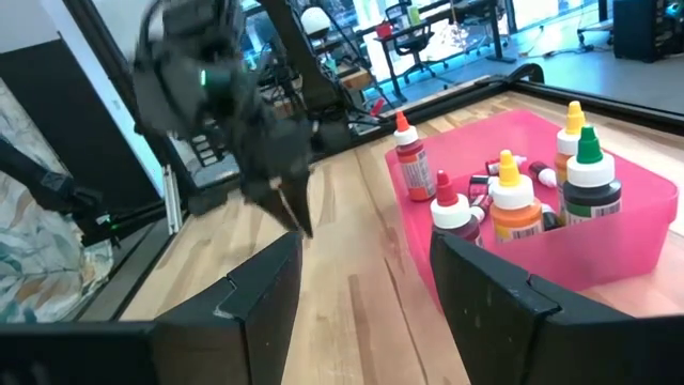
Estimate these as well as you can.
how far left or right do the fingers have to go to be in line with the green cap at column 589, row 148
A rough figure will do.
=> About 0.15 m right, I think.
What forward advance puts the fingertips level with the green cap at column 589, row 148? A rough figure will do.
=> 0.13 m forward.
